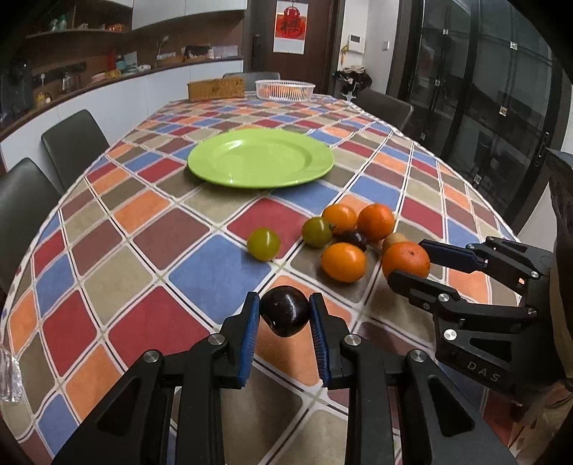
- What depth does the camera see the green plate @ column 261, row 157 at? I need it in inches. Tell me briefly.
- I'd estimate 12.7 in.
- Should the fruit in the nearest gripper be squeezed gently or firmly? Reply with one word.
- Gently
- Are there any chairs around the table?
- Yes, there are chairs.
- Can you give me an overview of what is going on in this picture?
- A black robot gripper is holding a dark round fruit above a table with a colourful checkered top. Other round fruits, a plate and two containers are on the table, and a second black robot arm reaches in from the right. Chairs, cabinets and dark glass-panelled doors are in the background.
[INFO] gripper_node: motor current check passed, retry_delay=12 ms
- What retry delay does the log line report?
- 12 ms
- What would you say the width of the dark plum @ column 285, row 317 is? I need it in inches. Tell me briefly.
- Around 1.0 in across.
